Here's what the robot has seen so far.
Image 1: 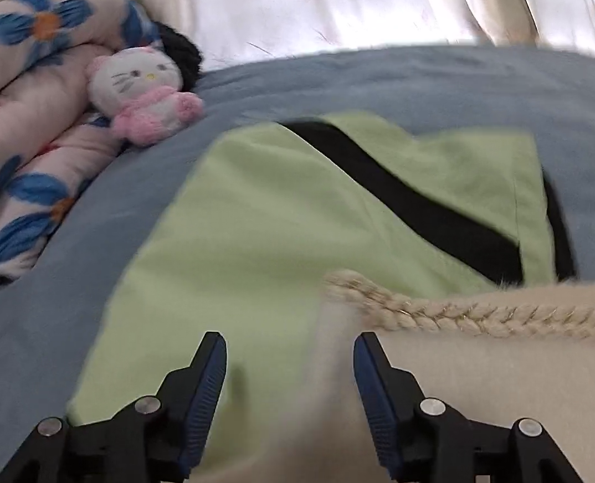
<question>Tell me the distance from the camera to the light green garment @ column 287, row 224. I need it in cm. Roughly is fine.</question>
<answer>19 cm.</answer>
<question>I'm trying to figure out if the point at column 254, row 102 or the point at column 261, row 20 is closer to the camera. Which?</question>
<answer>The point at column 254, row 102.</answer>
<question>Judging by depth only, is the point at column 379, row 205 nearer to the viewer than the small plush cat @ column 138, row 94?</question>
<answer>Yes.</answer>
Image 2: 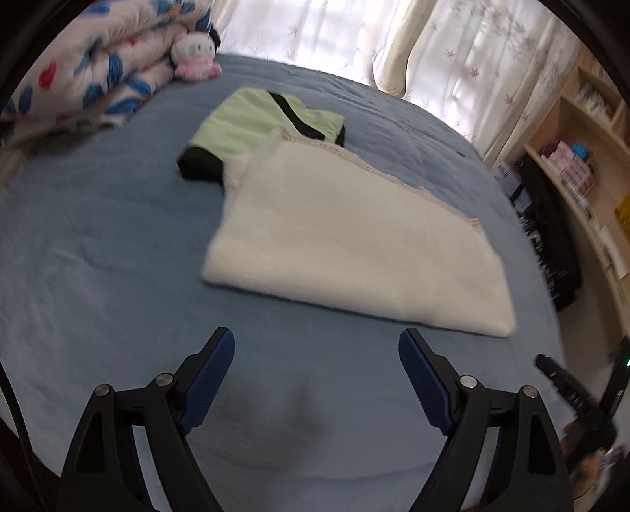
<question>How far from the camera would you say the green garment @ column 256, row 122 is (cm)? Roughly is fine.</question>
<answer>40 cm.</answer>
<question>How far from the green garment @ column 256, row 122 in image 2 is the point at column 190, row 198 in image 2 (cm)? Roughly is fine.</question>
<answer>21 cm.</answer>
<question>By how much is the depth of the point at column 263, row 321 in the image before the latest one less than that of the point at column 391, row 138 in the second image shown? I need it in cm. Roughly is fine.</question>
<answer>47 cm.</answer>
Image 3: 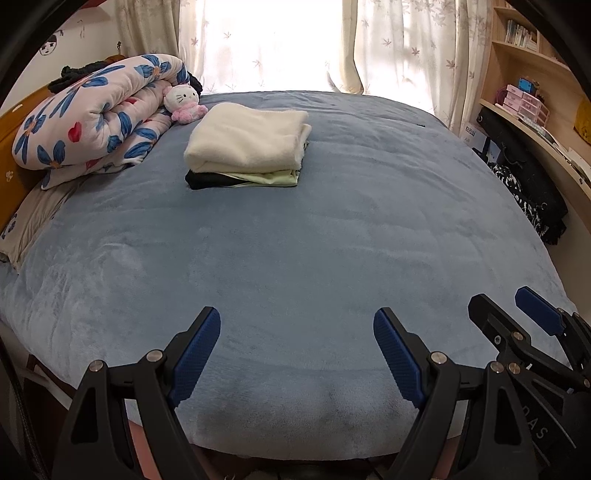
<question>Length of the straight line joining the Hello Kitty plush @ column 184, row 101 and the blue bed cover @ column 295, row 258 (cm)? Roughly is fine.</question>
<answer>85 cm.</answer>
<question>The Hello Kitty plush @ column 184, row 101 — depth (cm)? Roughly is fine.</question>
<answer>71 cm.</answer>
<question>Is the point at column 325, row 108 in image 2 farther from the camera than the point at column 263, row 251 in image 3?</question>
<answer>Yes.</answer>
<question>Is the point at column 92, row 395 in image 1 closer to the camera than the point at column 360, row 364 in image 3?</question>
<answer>Yes.</answer>
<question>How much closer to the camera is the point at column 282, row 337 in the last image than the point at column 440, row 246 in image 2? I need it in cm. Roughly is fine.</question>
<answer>11 cm.</answer>
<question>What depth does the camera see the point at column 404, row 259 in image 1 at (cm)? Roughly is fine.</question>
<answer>17 cm.</answer>
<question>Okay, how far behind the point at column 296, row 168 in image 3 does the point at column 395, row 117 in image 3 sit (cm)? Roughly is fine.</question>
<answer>36 cm.</answer>
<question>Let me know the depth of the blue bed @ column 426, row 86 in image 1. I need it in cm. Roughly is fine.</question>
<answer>44 cm.</answer>
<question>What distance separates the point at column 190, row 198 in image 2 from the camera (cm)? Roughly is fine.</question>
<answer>32 cm.</answer>
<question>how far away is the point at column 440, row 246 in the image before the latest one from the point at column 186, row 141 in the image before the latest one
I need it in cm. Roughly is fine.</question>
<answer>52 cm.</answer>
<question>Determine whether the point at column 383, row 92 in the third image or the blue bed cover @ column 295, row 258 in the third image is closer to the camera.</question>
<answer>The blue bed cover @ column 295, row 258 in the third image.</answer>
